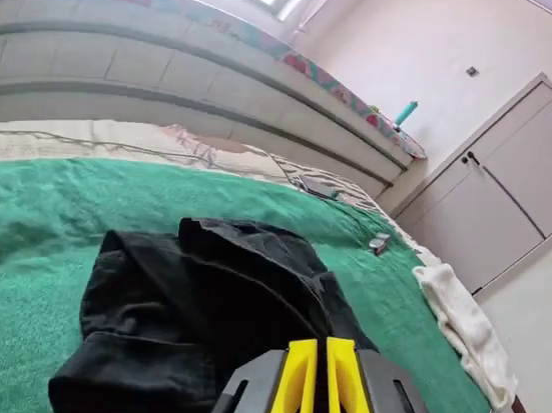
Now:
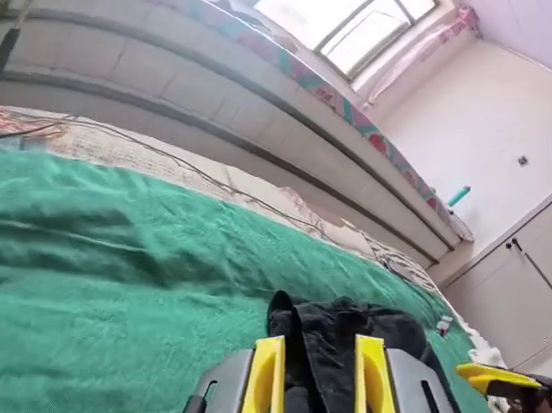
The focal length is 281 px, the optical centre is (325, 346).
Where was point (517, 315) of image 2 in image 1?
[480, 231]
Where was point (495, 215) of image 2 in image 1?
[447, 129]
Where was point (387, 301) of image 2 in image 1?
[287, 221]
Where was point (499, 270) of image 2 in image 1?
[457, 186]
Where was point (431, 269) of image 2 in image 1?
[383, 192]
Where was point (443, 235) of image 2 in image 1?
[392, 155]
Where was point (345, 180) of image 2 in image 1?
[266, 109]
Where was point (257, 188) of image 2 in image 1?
[130, 133]
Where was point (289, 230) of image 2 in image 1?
[152, 166]
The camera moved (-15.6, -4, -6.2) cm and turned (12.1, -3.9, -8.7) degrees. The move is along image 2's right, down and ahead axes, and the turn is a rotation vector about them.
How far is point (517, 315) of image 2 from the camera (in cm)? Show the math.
Same point in image 1: (480, 231)
Lens distortion: too large to triangulate
Depth ≈ 213.9 cm
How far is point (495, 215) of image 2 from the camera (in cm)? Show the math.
Same point in image 1: (447, 129)
Lens distortion: too large to triangulate
Depth ≈ 219.4 cm
